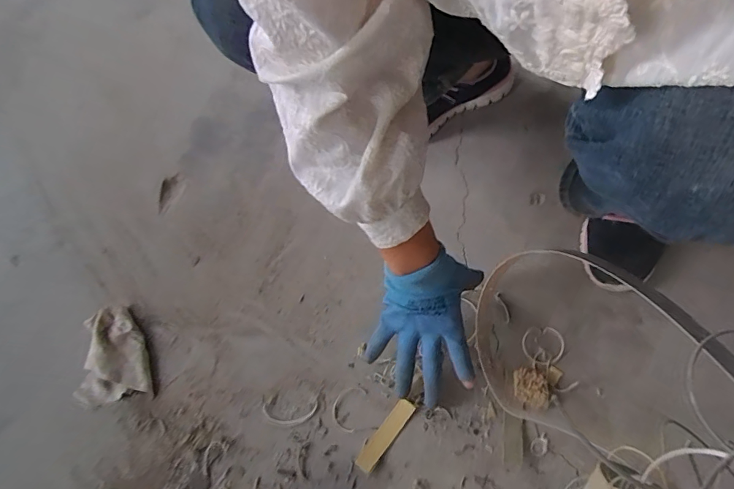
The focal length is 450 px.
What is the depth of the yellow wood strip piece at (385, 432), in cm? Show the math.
Opposite edges: (409, 401), (359, 468)
Real span ~ 9.8 cm
Span in the image = sqrt((409 - 359)**2 + (468 - 401)**2) = 84 px
Distance from the camera = focal length * real span / span in the image = 450 * 9.8 / 84 = 52.5 cm
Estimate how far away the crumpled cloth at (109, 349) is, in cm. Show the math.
Opposite edges: (113, 305), (113, 402)
Real span ~ 12.7 cm
Span in the image = 402 - 305 = 97 px
Distance from the camera = focal length * real span / span in the image = 450 * 12.7 / 97 = 58.9 cm
